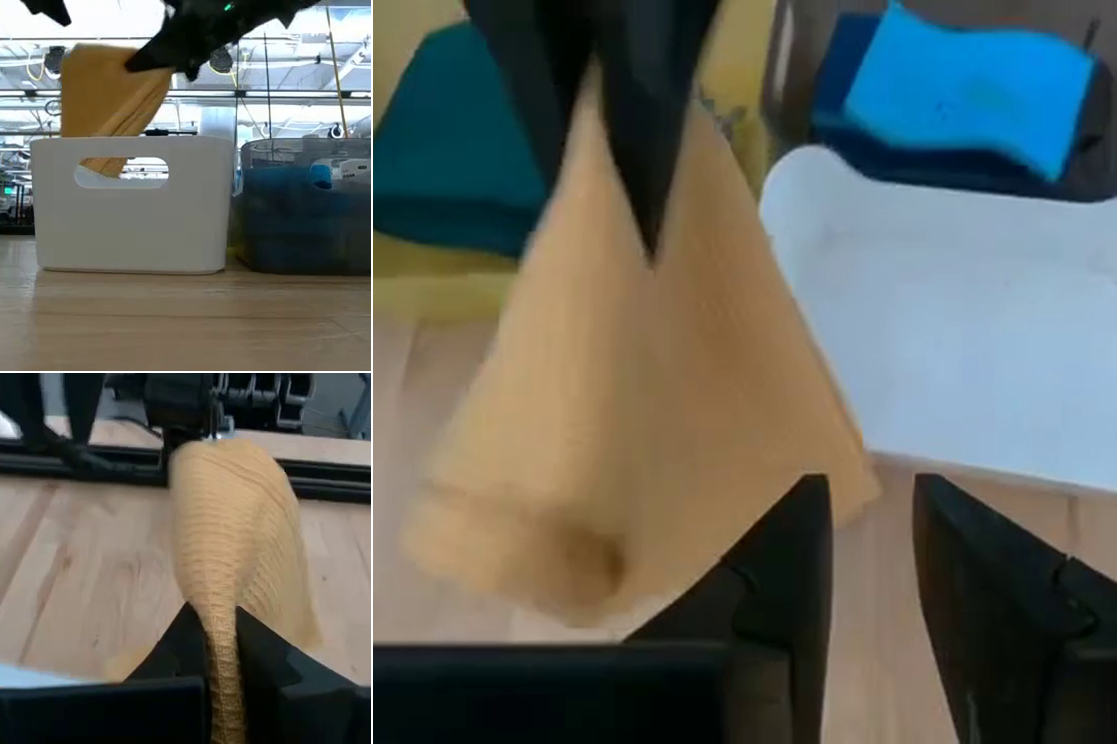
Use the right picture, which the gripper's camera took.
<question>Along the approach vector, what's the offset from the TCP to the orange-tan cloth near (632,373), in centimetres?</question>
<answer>roughly 3.9 centimetres</answer>
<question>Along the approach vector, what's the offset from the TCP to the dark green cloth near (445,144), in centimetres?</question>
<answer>roughly 25.8 centimetres</answer>
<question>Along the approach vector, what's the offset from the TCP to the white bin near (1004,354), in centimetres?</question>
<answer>roughly 23.8 centimetres</answer>
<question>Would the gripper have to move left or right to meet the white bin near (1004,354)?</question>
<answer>right</answer>
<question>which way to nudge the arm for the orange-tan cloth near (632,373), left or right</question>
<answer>left</answer>
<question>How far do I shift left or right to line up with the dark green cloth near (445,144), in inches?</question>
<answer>7.5 inches to the left</answer>
